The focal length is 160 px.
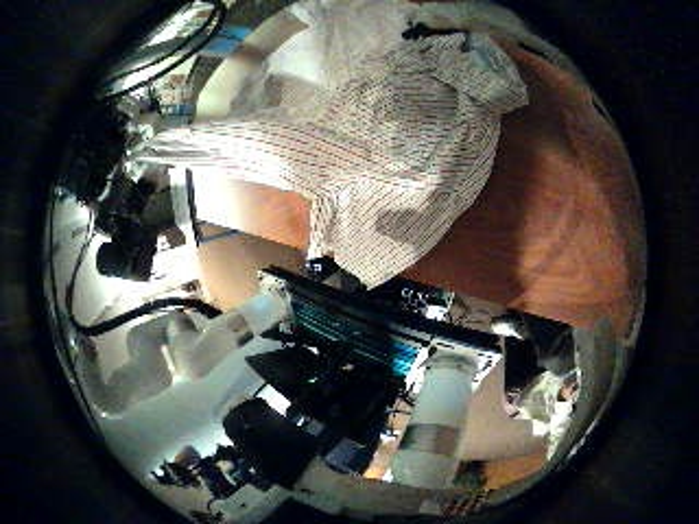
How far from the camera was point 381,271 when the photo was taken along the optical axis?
0.191m

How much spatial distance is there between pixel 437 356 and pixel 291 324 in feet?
1.261

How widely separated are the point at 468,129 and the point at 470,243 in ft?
0.332

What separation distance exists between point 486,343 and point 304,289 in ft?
1.264

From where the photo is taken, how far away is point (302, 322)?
1.440 ft

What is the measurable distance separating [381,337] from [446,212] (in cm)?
26.6

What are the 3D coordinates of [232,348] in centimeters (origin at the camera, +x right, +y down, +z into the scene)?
(-25.7, 20.7, 30.2)

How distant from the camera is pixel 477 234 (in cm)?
12.7

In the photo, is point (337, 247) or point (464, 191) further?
point (337, 247)

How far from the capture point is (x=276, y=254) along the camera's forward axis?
5.135 ft

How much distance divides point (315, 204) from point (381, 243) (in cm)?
7.9

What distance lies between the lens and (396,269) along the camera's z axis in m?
0.179

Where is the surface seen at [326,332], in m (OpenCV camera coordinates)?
(-0.046, 0.190, 0.396)

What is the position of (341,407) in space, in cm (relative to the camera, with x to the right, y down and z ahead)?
(-0.7, 33.2, 28.7)

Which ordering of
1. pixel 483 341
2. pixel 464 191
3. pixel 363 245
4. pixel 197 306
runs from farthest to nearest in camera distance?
1. pixel 197 306
2. pixel 483 341
3. pixel 363 245
4. pixel 464 191

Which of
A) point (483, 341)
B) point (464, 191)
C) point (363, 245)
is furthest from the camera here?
point (483, 341)

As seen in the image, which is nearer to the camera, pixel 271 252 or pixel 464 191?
pixel 464 191

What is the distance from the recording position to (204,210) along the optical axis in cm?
49.7

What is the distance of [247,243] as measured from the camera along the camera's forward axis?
183.2 centimetres

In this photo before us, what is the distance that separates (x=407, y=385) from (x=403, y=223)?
361 millimetres

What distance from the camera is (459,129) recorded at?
9.1cm

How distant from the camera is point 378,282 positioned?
0.652 feet

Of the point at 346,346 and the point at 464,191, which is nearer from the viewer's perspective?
the point at 464,191
